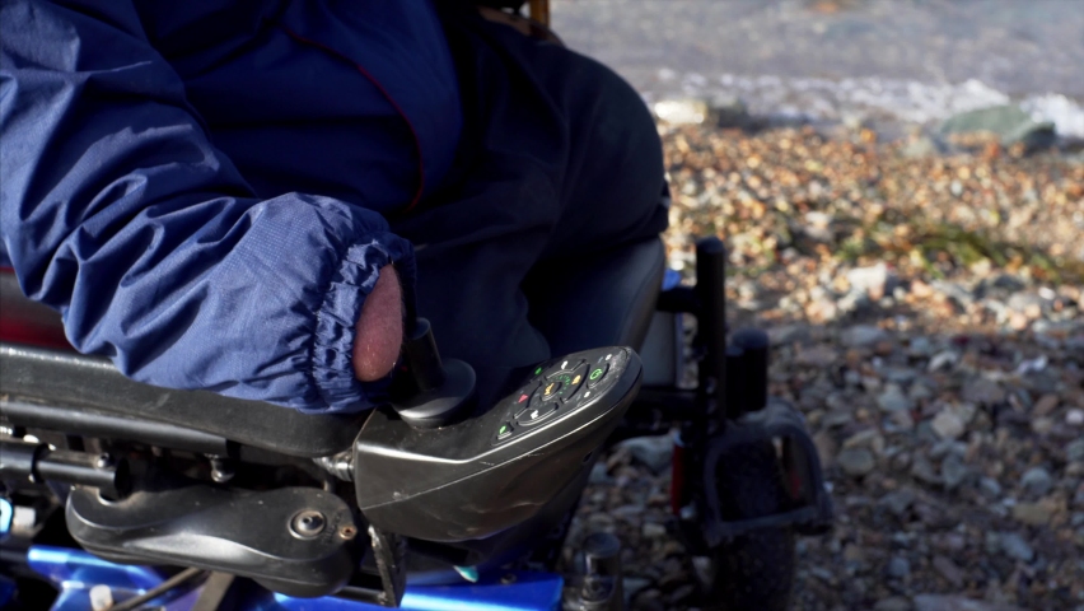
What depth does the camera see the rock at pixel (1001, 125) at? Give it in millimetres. Around 3154 millimetres.
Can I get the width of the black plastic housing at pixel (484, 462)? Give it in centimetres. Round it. roughly 7 centimetres
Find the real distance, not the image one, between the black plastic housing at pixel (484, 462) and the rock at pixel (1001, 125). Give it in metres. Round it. My estimate is 2.39 metres.
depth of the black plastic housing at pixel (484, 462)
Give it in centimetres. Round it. The black plastic housing at pixel (484, 462) sits about 100 centimetres away.
